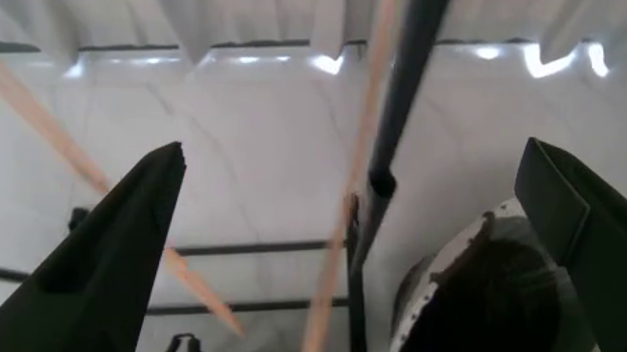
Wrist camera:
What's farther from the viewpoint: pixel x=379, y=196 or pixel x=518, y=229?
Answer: pixel x=518, y=229
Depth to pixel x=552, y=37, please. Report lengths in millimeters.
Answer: 1225
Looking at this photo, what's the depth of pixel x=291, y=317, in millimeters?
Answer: 1112
